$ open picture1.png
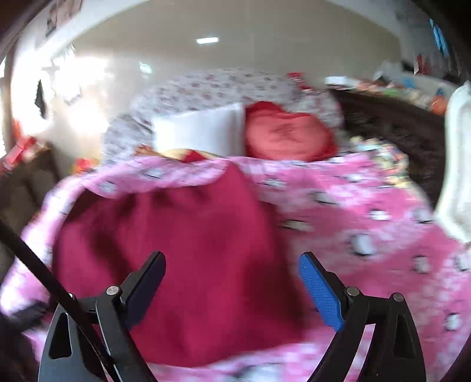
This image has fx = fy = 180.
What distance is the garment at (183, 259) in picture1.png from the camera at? 7.8 inches
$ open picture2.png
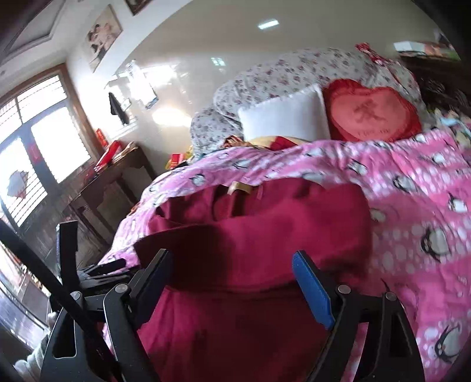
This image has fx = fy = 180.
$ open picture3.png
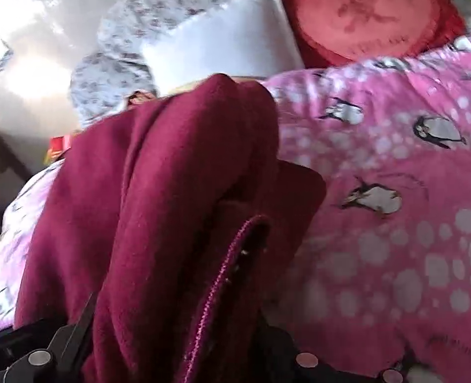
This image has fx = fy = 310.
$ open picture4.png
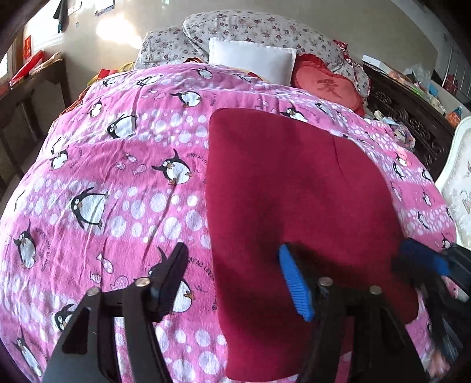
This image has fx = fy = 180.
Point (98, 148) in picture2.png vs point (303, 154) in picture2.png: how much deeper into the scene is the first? 60.3 inches
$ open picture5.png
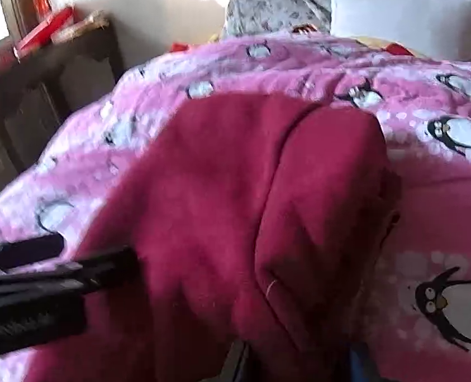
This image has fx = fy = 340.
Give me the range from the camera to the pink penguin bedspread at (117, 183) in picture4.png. 7.3 inches
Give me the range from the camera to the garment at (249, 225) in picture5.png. 6.0 inches
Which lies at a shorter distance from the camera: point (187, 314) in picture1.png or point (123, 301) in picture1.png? Point (123, 301) in picture1.png
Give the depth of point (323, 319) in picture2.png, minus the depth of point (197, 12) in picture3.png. -25.9 inches
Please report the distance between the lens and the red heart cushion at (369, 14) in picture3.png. 20.5 inches
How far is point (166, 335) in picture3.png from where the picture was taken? 2.9 inches
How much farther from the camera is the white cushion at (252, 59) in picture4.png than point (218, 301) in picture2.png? 15.2 inches
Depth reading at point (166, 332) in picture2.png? 7.9 inches
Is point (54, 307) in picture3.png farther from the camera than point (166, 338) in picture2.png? No
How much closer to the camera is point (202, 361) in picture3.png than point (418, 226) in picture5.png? 4.3 inches
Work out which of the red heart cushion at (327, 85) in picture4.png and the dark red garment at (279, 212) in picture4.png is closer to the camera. The dark red garment
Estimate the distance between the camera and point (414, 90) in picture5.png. 11.3 inches
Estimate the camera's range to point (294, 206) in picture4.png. 5.4 inches
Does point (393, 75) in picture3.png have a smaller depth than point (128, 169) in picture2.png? Yes
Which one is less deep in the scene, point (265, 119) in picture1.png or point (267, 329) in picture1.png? Point (267, 329) in picture1.png
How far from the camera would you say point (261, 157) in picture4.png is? 6.1 inches
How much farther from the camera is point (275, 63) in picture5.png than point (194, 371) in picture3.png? 15.1 inches
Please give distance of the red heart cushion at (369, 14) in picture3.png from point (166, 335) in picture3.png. 27.0 inches
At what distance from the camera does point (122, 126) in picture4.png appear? 8.8 inches
